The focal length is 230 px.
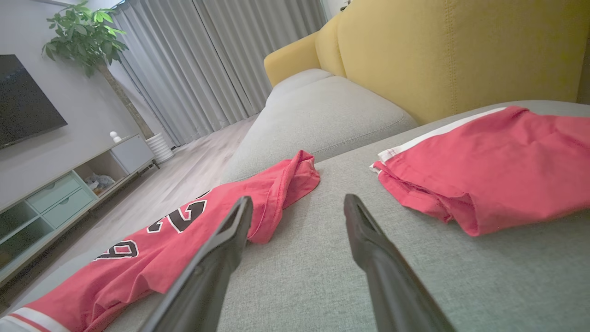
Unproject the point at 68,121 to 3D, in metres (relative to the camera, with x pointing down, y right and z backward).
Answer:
(-0.657, -2.340, -2.245)

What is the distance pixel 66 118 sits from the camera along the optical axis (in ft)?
7.311

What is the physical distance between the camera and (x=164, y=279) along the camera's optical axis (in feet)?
0.713

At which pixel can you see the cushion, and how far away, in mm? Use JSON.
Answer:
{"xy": [332, 114], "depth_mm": 664}

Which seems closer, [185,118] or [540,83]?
[540,83]

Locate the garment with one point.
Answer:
(184,230)

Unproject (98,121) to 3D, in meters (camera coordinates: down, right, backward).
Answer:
(-0.732, -2.297, -2.576)

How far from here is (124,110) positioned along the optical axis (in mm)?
2994

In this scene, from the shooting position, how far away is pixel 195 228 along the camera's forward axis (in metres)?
0.245

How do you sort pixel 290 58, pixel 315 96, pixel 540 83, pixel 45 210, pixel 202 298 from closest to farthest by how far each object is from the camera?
1. pixel 202 298
2. pixel 540 83
3. pixel 315 96
4. pixel 45 210
5. pixel 290 58

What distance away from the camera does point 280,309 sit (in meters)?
0.182

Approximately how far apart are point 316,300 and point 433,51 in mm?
546

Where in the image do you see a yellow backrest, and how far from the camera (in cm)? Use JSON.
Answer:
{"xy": [438, 51], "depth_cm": 45.7}

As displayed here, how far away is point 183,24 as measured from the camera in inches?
118.61

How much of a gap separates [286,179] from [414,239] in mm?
154

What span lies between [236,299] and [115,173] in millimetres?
2873

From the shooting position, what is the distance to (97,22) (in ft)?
8.019

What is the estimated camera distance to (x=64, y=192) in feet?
5.763

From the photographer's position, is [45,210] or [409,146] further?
[45,210]

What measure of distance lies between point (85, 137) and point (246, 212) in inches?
127.56
